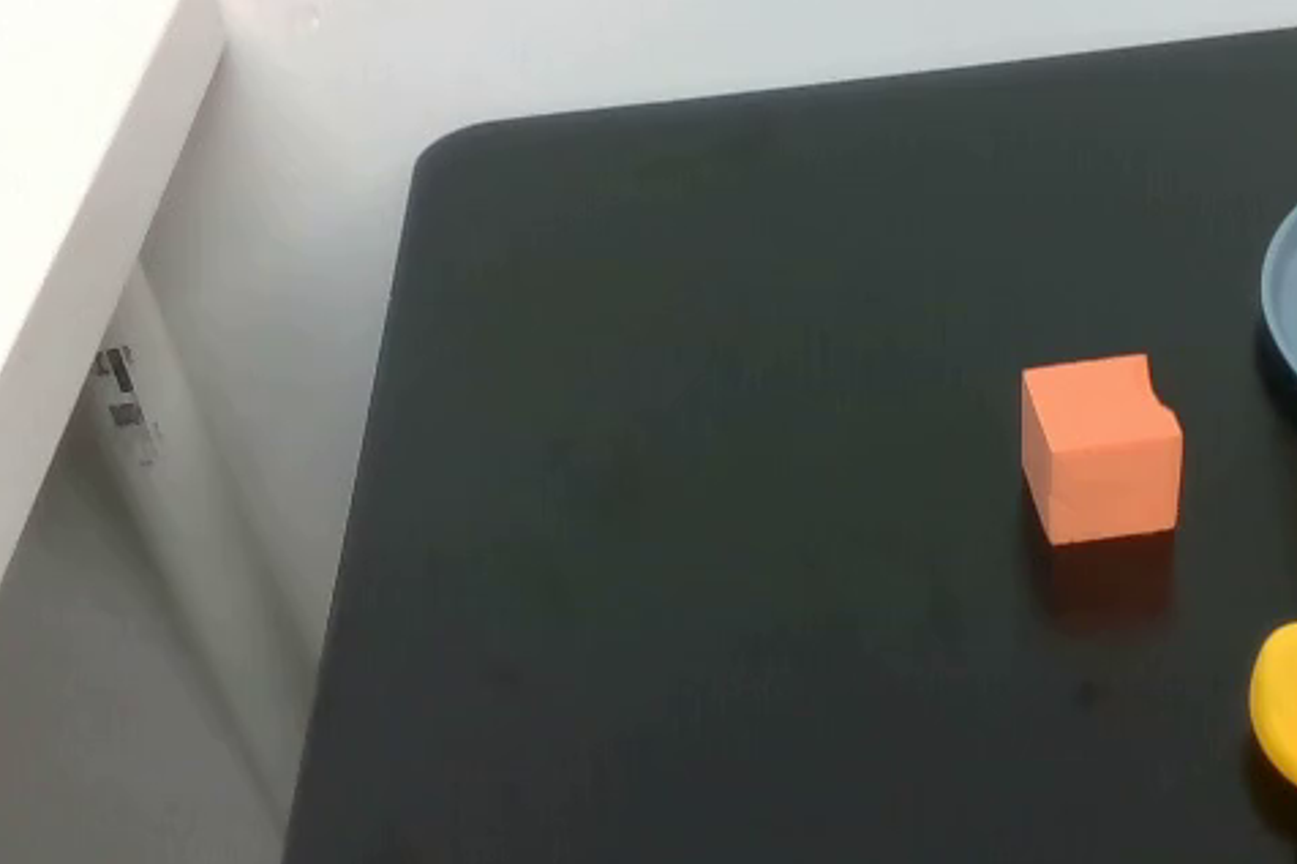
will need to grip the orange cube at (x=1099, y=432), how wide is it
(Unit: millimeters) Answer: Approximately 52 millimeters.
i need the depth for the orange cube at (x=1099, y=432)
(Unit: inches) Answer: Approximately 19.9 inches.
